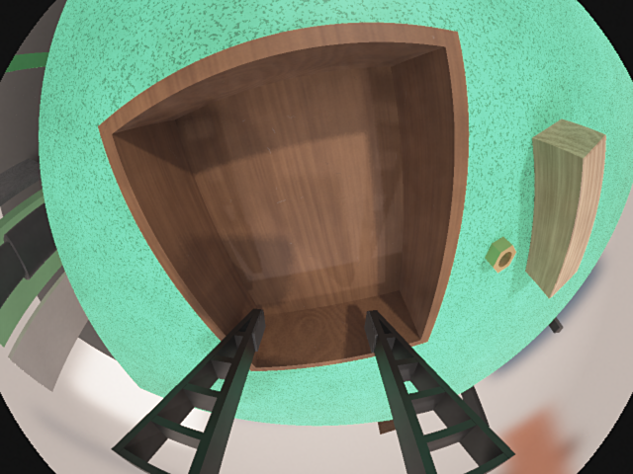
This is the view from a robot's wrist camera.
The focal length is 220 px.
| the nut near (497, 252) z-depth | 13.4 cm |
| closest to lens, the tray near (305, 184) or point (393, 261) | the tray near (305, 184) |
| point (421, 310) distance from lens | 11.2 cm |
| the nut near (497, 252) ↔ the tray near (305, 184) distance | 15.9 cm |
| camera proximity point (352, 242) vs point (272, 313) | point (352, 242) |
